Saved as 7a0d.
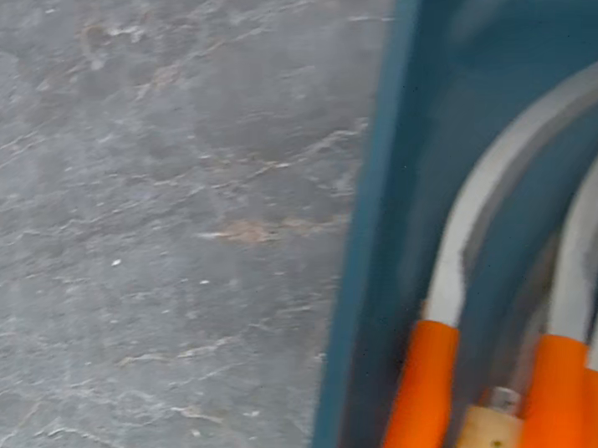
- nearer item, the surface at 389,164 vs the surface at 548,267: surface at 389,164
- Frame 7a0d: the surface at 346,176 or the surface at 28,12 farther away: surface at 28,12
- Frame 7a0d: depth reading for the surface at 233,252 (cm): 26.6
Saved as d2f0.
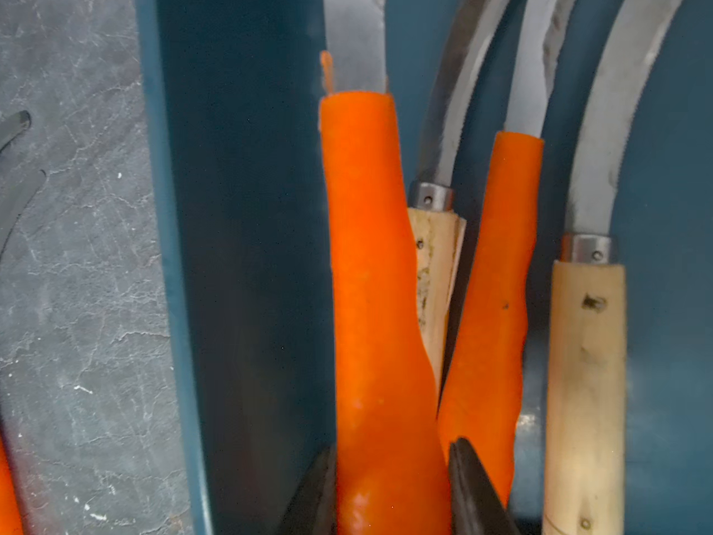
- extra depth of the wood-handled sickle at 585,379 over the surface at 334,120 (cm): 3.0
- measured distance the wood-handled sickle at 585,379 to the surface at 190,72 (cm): 13.8
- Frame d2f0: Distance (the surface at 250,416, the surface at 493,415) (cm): 7.9
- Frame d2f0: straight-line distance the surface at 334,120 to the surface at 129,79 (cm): 18.2
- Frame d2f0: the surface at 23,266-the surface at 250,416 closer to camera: surface at 250,416
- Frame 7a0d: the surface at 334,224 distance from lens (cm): 26.6
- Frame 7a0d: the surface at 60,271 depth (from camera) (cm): 26.9
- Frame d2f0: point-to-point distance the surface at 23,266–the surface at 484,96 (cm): 28.6
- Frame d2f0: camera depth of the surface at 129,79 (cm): 20.3
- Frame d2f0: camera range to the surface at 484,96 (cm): 12.9
